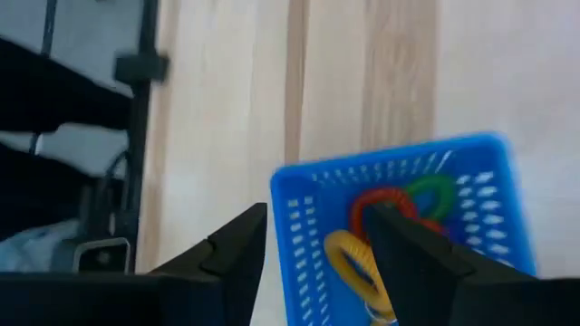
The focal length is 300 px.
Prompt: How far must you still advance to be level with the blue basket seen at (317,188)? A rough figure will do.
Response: 9 cm

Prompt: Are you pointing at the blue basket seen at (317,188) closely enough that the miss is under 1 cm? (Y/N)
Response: N

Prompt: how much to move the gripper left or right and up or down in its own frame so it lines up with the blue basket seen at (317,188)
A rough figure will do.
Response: 1 cm to the right and 3 cm down

